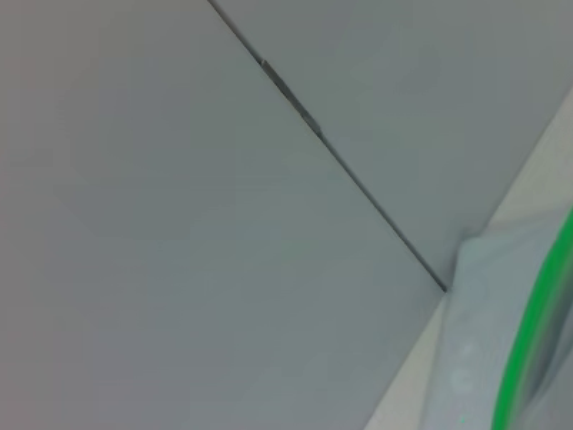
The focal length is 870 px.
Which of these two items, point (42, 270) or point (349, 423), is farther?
point (349, 423)

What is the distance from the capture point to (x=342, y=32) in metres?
0.446

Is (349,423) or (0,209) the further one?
(349,423)

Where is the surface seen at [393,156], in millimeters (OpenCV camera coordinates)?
(57, -31, 465)

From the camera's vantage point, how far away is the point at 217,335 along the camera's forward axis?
400mm

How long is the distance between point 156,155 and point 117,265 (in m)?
0.052

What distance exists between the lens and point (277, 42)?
42.2cm

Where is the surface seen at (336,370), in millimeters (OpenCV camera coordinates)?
(25, 79, 439)

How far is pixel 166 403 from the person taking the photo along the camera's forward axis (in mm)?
385

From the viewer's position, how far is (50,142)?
1.167 ft

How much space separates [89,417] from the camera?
1.196 ft

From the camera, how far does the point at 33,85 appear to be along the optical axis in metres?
0.352

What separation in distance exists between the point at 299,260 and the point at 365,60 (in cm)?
11.2

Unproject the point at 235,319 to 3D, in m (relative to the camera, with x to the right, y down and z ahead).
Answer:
(-0.024, 0.049, 0.406)

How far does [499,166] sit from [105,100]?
247mm

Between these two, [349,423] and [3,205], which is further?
[349,423]

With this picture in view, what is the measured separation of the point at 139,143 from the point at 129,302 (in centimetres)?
6.9

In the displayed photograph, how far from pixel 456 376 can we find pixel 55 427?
190 mm

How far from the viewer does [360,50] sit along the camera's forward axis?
1.485 ft

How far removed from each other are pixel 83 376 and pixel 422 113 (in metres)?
0.231

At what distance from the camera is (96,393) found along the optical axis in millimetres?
366
